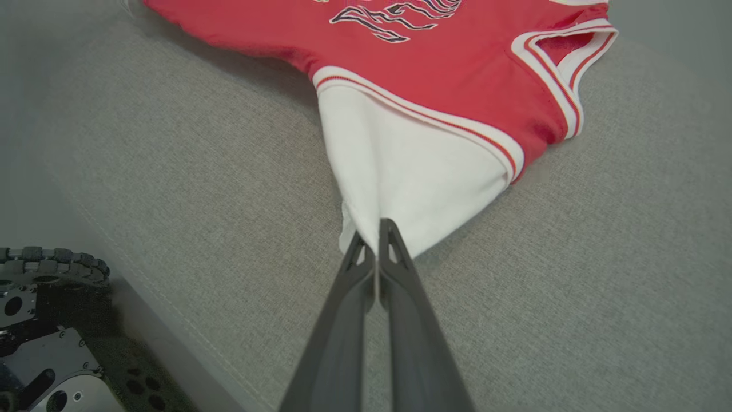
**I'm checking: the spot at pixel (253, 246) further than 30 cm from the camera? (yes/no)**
no

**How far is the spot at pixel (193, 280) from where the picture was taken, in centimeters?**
Approximately 18.1 cm.

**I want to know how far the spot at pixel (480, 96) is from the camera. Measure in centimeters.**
Approximately 18.7 cm.

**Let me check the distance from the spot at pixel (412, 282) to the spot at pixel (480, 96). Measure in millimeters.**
They're about 159 mm apart.

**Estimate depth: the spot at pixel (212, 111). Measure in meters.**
0.216 m, roughly.

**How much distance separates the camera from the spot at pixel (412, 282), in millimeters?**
Looks like 75 mm.

